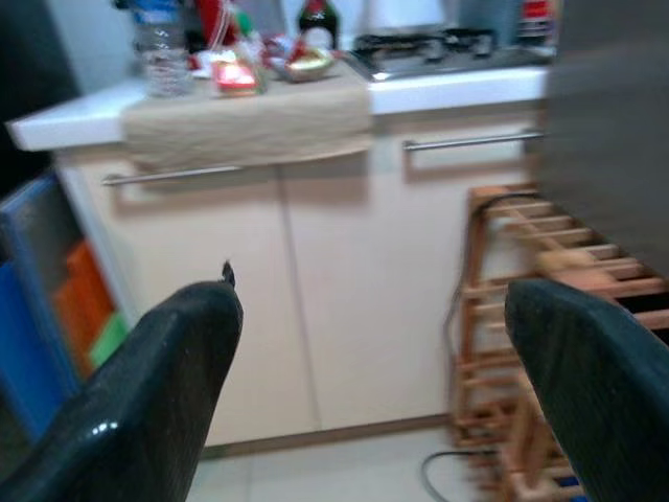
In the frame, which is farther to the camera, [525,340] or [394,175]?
[394,175]

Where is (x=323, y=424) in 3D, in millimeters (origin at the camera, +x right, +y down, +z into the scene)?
(-28, 394, 979)

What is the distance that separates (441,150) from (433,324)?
0.350 m

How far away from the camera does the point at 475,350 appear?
0.822 metres

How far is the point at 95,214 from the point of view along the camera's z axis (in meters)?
0.671

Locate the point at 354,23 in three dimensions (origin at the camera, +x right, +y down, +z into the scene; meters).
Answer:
(0.044, -0.523, 0.970)

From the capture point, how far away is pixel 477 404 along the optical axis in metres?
0.860

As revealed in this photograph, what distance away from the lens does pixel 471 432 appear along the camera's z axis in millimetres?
911

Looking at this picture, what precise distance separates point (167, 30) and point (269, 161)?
0.248 metres

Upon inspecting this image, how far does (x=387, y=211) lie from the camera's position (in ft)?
2.300

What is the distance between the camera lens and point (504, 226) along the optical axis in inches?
27.07

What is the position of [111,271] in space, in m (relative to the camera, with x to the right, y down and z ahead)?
(-0.376, 0.032, 0.716)

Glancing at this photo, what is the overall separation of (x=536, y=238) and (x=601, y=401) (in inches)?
22.27

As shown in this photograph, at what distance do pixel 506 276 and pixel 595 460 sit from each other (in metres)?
0.736

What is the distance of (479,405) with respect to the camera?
853 millimetres

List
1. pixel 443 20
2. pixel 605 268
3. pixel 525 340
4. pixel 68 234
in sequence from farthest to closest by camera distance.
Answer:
pixel 443 20 → pixel 68 234 → pixel 605 268 → pixel 525 340

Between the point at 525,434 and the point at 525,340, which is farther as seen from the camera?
the point at 525,434

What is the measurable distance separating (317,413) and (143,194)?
0.596m

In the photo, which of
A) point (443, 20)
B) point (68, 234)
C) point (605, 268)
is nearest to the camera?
point (605, 268)

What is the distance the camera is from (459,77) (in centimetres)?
62.2

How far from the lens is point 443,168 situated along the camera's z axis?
2.188ft

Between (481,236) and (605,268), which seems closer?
(605,268)

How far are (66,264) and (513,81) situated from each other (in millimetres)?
709
